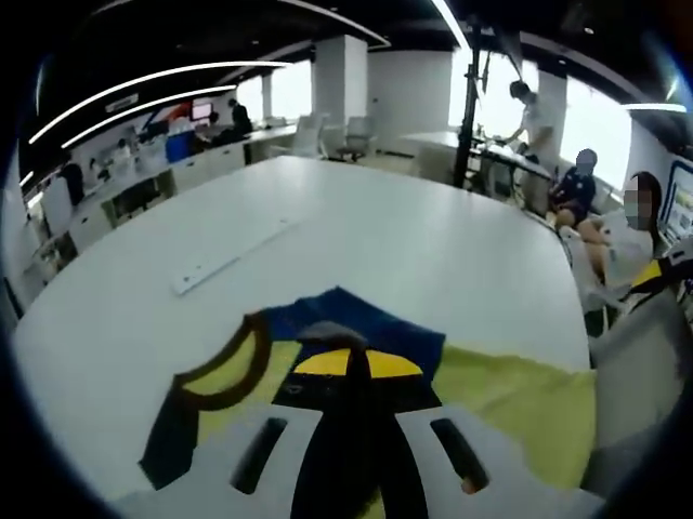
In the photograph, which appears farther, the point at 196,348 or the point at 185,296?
the point at 185,296

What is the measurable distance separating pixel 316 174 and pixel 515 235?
629mm

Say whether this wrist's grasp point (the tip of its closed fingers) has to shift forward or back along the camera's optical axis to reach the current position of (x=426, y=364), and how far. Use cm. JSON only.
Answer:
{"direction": "forward", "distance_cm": 7.5}

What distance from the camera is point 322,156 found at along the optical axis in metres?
2.292

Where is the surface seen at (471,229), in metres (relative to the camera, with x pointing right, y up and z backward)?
(0.247, 0.050, -0.443)

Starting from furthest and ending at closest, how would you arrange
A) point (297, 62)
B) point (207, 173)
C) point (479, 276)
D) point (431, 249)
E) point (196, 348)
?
point (297, 62), point (207, 173), point (431, 249), point (479, 276), point (196, 348)

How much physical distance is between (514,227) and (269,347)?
1.856 ft

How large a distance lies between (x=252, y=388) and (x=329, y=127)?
3489 millimetres

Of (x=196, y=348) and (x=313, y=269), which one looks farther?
(x=313, y=269)

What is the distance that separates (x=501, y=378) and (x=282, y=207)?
0.530 m

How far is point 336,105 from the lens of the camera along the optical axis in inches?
138.79

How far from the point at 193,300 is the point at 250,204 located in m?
0.332

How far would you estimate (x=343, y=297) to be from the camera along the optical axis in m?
0.280

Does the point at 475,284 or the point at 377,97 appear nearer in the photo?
the point at 475,284

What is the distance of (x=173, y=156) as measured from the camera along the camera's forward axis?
4.906ft

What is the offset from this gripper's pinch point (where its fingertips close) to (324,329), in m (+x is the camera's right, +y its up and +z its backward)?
(-0.019, -0.001, -0.024)

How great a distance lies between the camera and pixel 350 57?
2993mm

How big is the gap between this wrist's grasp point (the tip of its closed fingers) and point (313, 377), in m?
0.047

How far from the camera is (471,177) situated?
2249 millimetres

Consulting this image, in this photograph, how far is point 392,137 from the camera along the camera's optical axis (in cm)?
439.2

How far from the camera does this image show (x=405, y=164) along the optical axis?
159.74 inches

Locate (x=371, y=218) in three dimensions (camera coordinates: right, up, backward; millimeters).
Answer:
(34, 71, -469)

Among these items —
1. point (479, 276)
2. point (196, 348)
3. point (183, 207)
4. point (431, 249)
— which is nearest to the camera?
point (196, 348)

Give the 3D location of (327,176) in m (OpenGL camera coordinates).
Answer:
(-0.091, 0.249, -0.717)

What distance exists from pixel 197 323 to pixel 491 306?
39.1cm

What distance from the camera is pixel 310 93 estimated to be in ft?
14.189

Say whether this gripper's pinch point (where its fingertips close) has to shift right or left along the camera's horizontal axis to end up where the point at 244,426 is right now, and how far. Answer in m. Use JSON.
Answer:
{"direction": "left", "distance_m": 0.031}
